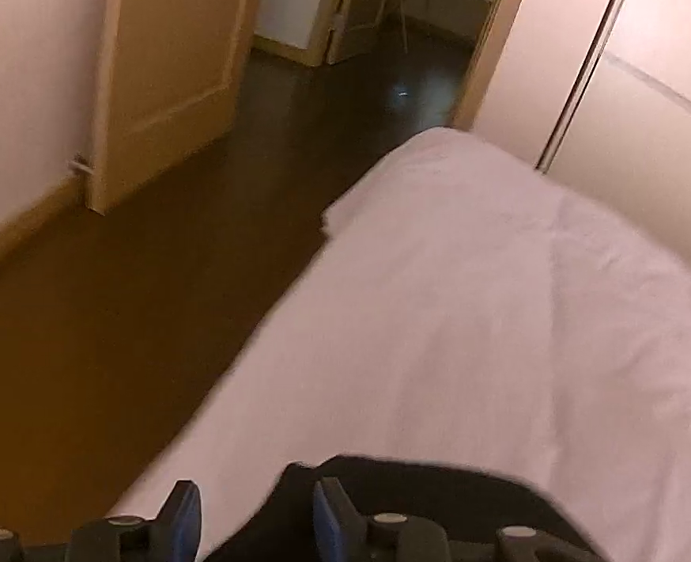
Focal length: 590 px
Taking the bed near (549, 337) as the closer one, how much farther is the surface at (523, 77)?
1.09 m.
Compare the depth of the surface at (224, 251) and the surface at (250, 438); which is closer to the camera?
The surface at (250, 438).
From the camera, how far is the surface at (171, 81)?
1.62 m.
